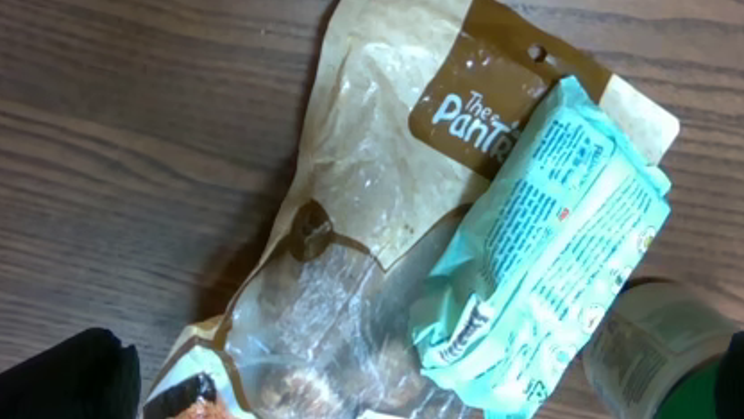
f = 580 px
Input: Report the longest visible dimension of the teal packet. In cm, please.
Output: Around 12 cm.
Input: How far off is the brown snack pouch from whoever took this picture? In cm, please.
Output: Around 21 cm.
